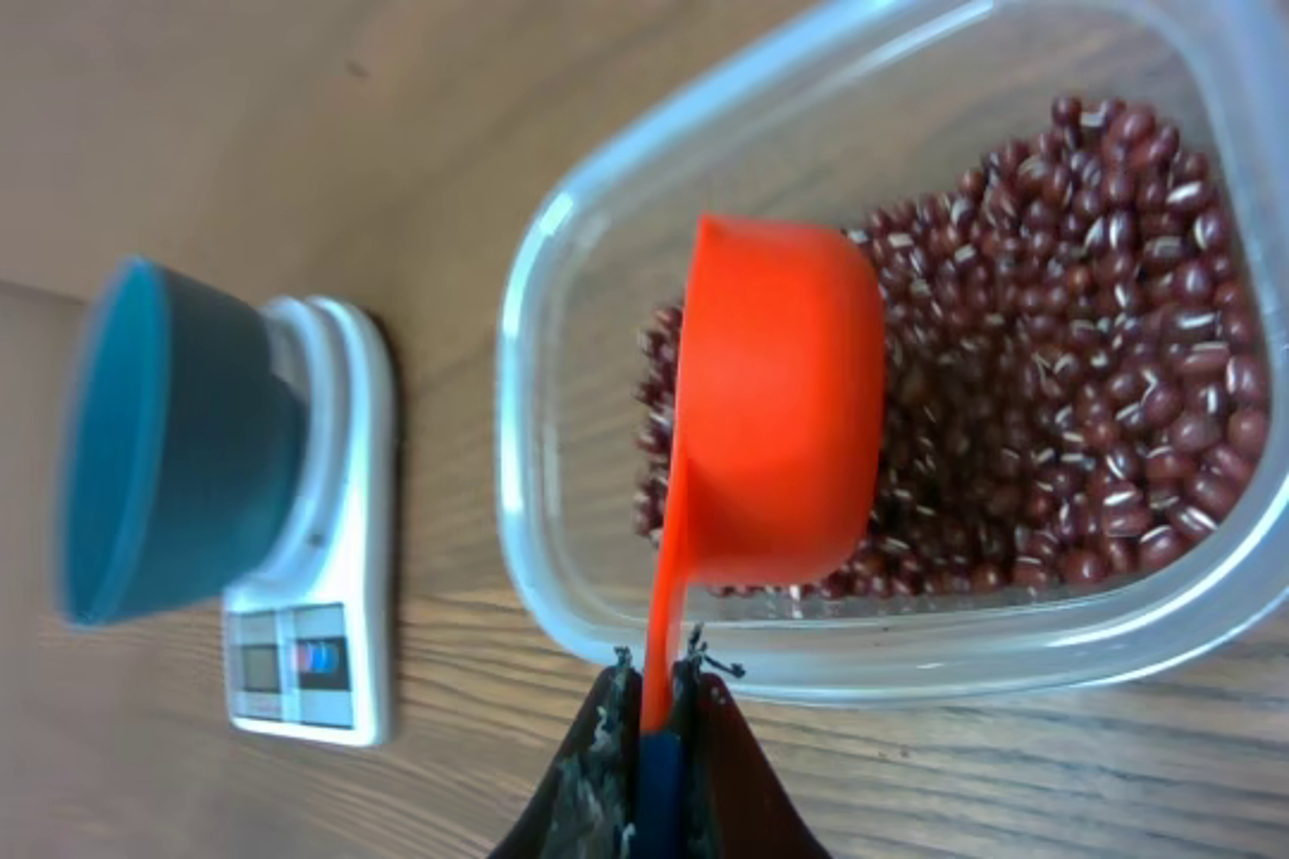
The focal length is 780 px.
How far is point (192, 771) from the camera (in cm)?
49.7
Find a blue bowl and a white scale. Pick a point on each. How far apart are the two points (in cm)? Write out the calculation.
Blue bowl: at (187, 433), depth ≈ 29.8 cm
White scale: at (309, 607), depth ≈ 36.3 cm
Gap across the image ≈ 8.4 cm
Depth gap = 36.3 − 29.8 = 6.5 cm
Distance = √(gap across the image² + depth gap²) = √(8.4² + 6.5²) = 10.6 cm
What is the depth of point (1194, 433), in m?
0.120
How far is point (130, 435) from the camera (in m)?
0.412
